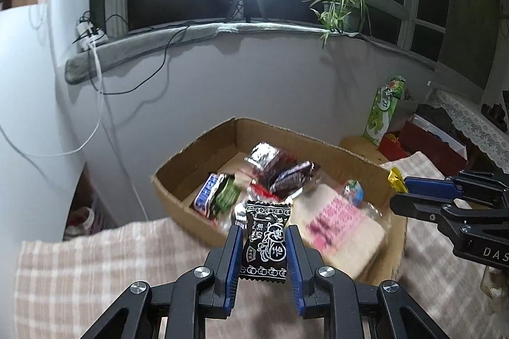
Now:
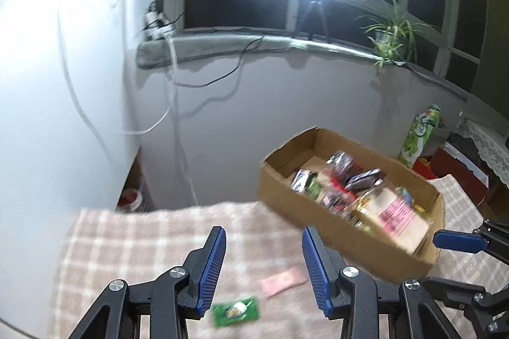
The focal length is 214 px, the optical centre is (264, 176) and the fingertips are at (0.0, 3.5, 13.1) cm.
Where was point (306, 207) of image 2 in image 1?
[201, 225]
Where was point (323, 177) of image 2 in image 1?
[242, 179]
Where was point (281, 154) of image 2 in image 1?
[186, 159]
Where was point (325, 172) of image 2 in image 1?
[243, 173]
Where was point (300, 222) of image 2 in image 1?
[205, 241]
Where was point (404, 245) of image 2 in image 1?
[346, 263]
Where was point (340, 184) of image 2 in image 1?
[262, 185]
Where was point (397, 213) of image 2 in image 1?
[336, 219]
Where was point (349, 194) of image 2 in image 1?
[273, 198]
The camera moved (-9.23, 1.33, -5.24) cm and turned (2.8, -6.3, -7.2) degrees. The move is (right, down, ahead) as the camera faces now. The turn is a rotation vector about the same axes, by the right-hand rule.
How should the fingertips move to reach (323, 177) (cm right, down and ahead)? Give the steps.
In image 1: (242, 179)
Lens distortion: small
Corrected for the turn = (242, 179) rotated by (-2.8, 6.3, 7.2) degrees = (265, 188)
Parallax in x = 265 − 323 = -58 px
Pixels from centre = 265 − 264 = 1 px
Depth = (focal length × move right − pixels from centre × move ahead) ÷ parallax = (214 × (-9.23) − 1 × (-5.24)) ÷ (-58) = (-1975.22 − (-5.24)) ÷ (-58) = -1969.98 ÷ (-58) = 34.0 cm
Right of the camera ≈ 9.6 cm
Down from the camera ≈ 0.1 cm
Offset = (right, down, depth) − fingertips = (9.6, 0.1, 34.0) − (0.0, 3.5, 13.1) = (9.6, -3.4, 20.9) cm
If I closed now, would that point be between the fingertips? no
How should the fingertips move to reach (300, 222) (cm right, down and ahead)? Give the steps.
In image 1: (205, 241)
Lens distortion: small
Corrected for the turn = (205, 241) rotated by (-2.8, 6.3, 7.2) degrees = (221, 244)
Parallax in x = 221 − 300 = -79 px
Pixels from centre = 221 − 264 = -43 px
Depth = (focal length × move right − pixels from centre × move ahead) ÷ parallax = (214 × (-9.23) − (-43) × (-5.24)) ÷ (-79) = (-1975.22 − 225.32) ÷ (-79) = -2200.54 ÷ (-79) = 27.9 cm
Right of the camera ≈ 4.8 cm
Down from the camera ≈ 6.1 cm
Offset = (right, down, depth) − fingertips = (4.8, 6.1, 27.9) − (0.0, 3.5, 13.1) = (4.8, 2.6, 14.8) cm
If I closed now, would that point be between the fingertips? no
